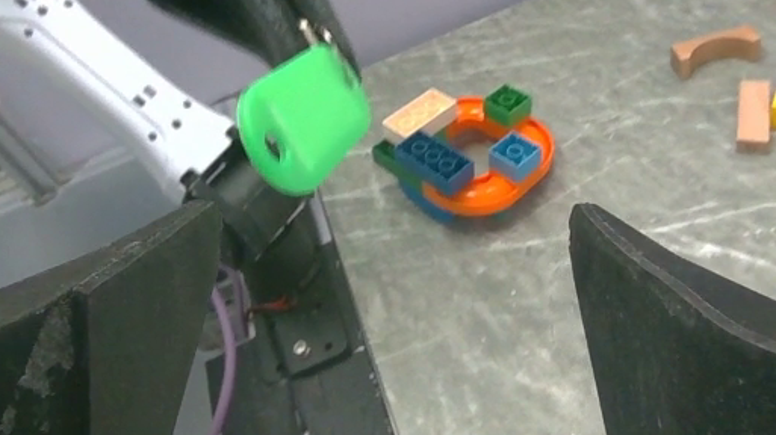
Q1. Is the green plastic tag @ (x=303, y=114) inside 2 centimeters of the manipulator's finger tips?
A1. No.

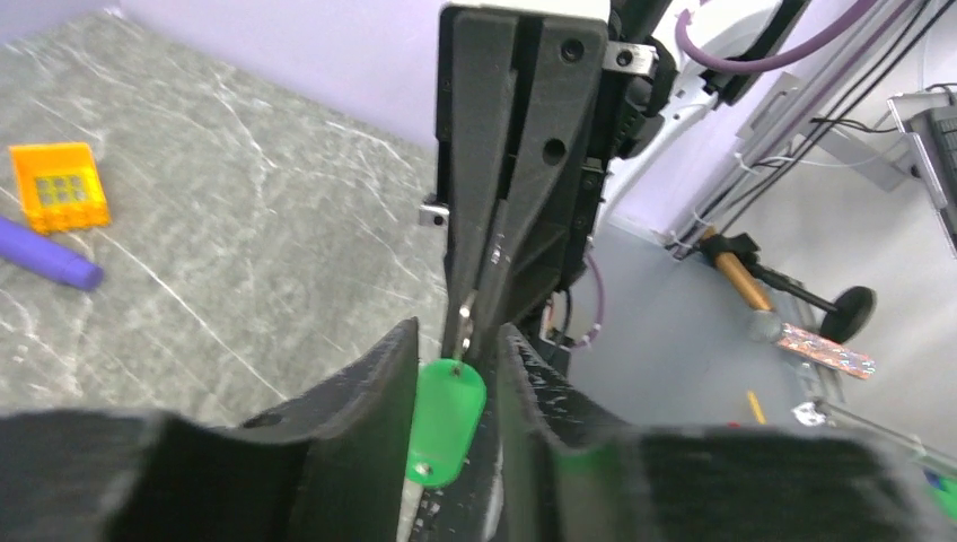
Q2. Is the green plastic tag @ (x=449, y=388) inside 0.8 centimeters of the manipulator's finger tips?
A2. No.

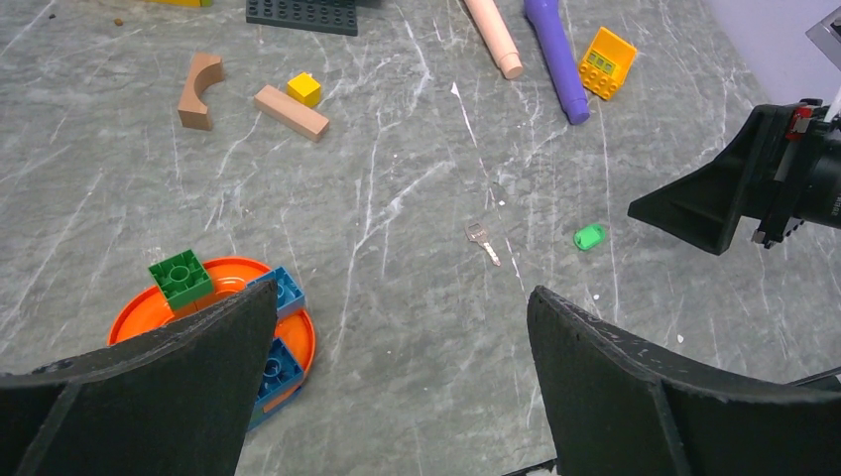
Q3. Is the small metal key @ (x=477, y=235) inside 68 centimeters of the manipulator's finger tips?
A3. Yes.

